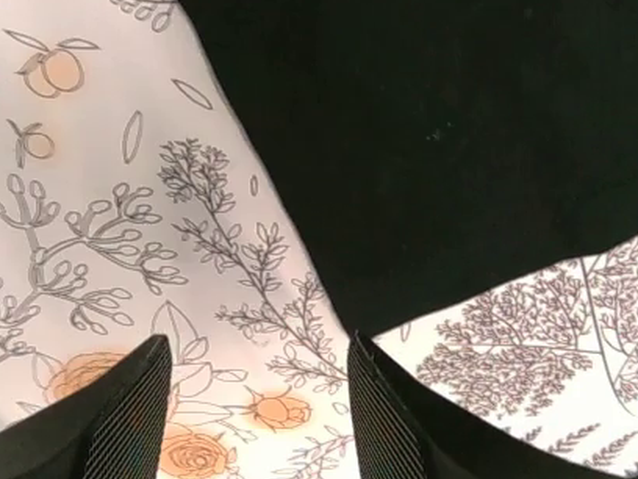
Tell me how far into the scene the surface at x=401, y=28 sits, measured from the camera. around 0.139 m
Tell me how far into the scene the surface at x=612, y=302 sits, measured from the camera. around 0.195 m
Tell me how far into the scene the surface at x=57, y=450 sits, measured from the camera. around 0.073 m
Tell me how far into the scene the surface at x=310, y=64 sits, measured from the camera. around 0.141 m
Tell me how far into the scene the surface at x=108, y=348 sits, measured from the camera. around 0.184 m
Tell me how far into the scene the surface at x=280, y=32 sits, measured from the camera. around 0.136 m
